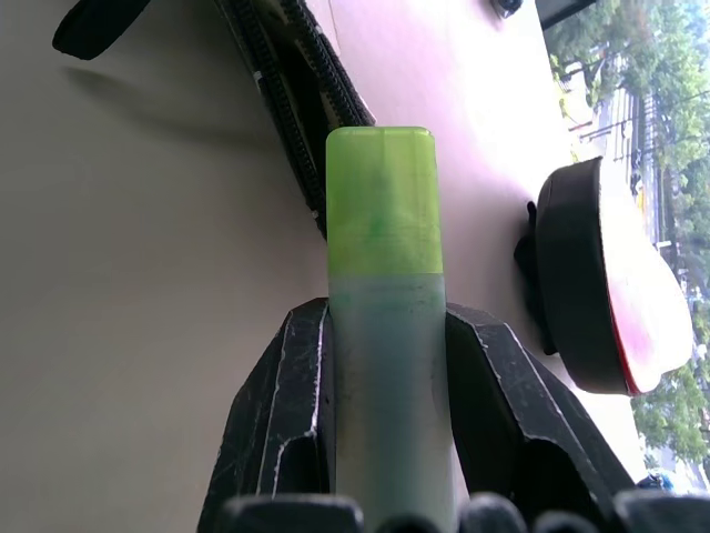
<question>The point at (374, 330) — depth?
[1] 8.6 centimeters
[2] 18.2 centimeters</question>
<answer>[1] 8.6 centimeters</answer>
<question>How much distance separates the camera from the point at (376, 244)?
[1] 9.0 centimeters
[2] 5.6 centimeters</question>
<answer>[1] 9.0 centimeters</answer>
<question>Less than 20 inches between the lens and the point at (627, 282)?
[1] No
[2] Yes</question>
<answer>[2] Yes</answer>
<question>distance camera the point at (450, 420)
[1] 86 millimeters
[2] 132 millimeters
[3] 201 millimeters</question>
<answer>[1] 86 millimeters</answer>
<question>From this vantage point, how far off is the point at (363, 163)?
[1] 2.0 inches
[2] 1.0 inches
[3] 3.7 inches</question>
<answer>[3] 3.7 inches</answer>
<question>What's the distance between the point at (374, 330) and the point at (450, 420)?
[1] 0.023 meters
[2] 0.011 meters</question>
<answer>[1] 0.023 meters</answer>
